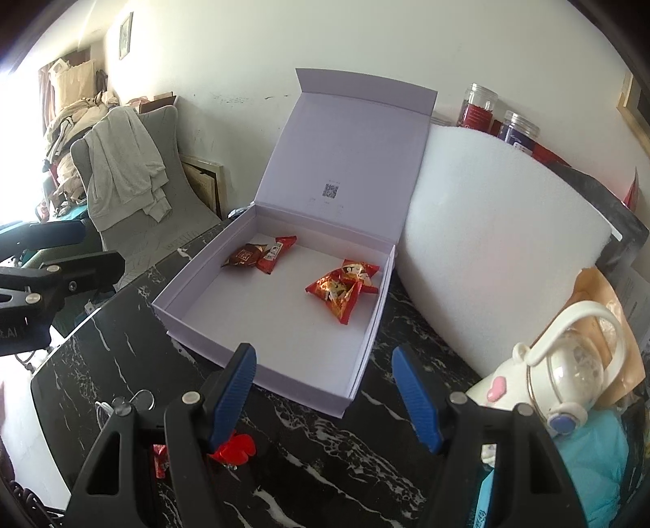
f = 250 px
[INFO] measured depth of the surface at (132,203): 67.4 cm
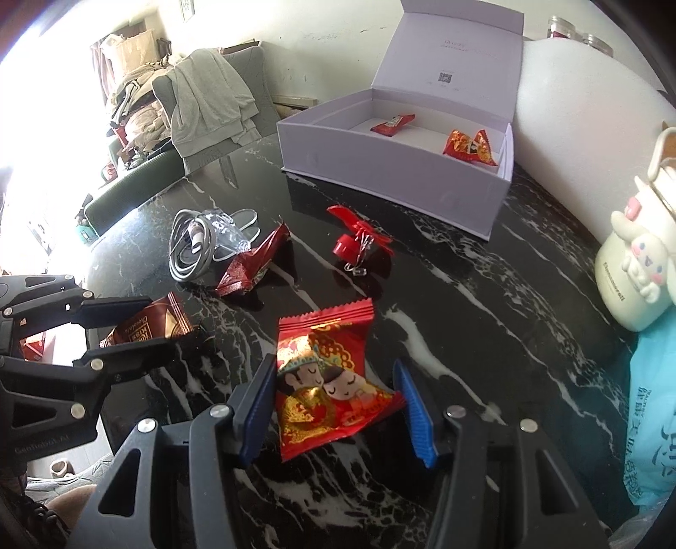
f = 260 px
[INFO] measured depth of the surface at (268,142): 33.2 cm
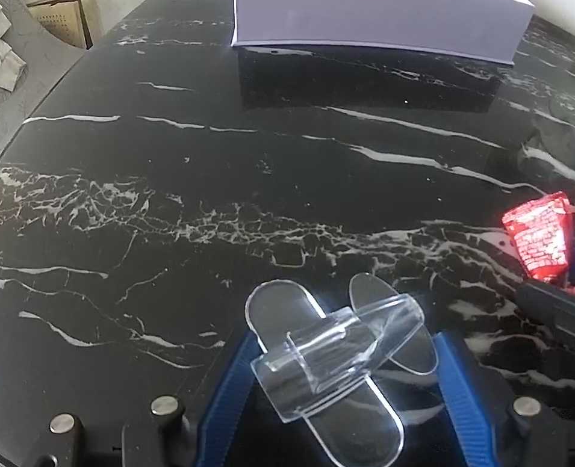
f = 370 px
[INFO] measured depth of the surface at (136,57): 23.1 cm
